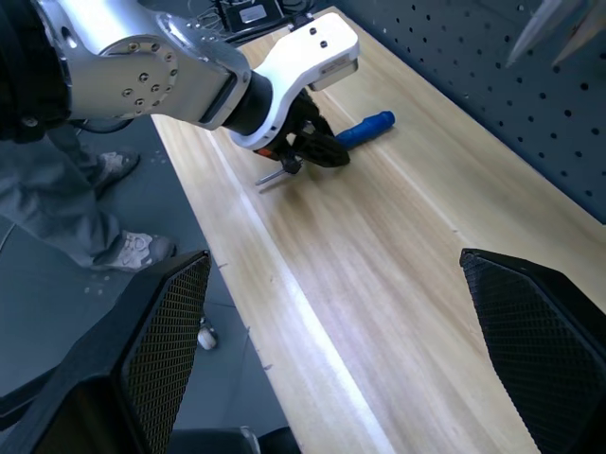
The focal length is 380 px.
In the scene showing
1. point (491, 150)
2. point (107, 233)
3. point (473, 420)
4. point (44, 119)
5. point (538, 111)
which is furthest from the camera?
point (107, 233)

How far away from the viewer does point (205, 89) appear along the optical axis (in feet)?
0.805

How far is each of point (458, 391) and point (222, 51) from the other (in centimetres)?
28.0

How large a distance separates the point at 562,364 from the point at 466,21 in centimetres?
35.5

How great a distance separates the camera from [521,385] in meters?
0.076

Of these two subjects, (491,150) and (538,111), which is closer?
(538,111)

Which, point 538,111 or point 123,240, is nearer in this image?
point 538,111

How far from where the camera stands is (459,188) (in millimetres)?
339

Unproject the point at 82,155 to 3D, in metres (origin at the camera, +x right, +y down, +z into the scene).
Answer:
(-0.681, -0.226, 1.174)

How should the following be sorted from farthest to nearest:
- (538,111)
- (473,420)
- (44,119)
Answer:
(538,111) > (473,420) > (44,119)

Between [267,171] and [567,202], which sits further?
[267,171]

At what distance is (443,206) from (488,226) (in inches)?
1.57

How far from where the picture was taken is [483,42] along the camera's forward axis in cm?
32.5

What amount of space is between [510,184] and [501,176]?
0.038 ft

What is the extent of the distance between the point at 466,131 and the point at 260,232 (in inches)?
8.95

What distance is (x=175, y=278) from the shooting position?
7.8 cm

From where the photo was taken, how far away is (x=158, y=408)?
2.65 inches

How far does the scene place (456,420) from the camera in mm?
246

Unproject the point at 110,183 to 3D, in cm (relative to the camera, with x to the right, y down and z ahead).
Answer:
(-67.7, -15.5, 134.1)

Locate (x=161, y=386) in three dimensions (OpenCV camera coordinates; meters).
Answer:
(-0.025, 0.030, 0.069)

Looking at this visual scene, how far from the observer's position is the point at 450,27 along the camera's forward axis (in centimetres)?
35.3

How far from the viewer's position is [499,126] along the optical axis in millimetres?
356

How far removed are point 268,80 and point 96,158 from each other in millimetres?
1185
